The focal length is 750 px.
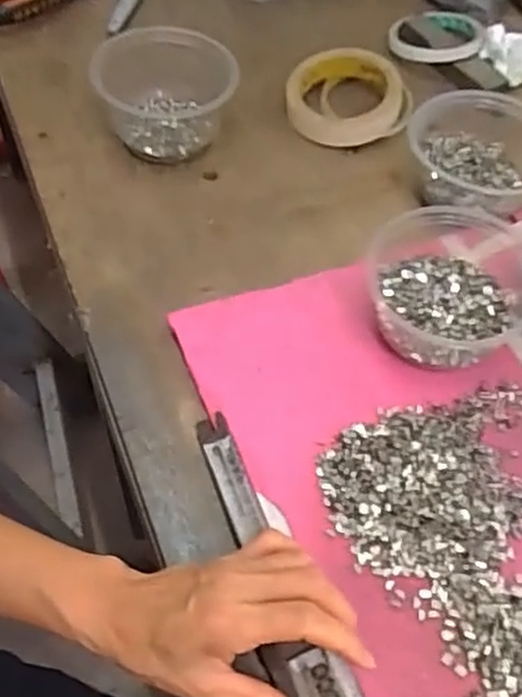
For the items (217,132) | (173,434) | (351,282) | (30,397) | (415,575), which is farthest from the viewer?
(30,397)

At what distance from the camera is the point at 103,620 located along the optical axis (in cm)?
39.1

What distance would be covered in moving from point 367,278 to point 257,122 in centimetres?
20.2

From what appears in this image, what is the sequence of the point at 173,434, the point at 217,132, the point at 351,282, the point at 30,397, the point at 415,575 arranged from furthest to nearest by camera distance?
1. the point at 30,397
2. the point at 217,132
3. the point at 351,282
4. the point at 173,434
5. the point at 415,575

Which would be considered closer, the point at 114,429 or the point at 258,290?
the point at 114,429

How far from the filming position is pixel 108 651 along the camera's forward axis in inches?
15.40

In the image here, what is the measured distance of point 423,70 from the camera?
710mm

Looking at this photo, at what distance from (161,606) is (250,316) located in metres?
0.225

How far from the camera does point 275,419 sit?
0.500 m

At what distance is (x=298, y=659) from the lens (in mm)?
400

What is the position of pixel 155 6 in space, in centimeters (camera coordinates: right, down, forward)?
(-11.6, -37.2, 83.8)

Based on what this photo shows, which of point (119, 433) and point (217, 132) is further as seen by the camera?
point (217, 132)

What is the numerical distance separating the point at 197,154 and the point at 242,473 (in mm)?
295

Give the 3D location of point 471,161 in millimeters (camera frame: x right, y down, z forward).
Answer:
(167, -147, 604)

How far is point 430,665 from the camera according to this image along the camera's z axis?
40.9 cm

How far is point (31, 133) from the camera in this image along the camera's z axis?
2.121 ft

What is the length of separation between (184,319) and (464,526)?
0.232 metres

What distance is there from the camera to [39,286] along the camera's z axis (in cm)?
139.5

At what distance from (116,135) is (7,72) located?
139 mm

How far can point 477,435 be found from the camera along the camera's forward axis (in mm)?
486

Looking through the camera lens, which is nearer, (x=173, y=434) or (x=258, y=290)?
(x=173, y=434)

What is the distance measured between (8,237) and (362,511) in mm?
1250

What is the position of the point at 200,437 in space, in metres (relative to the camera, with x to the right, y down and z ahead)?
(-0.039, 0.058, 0.484)
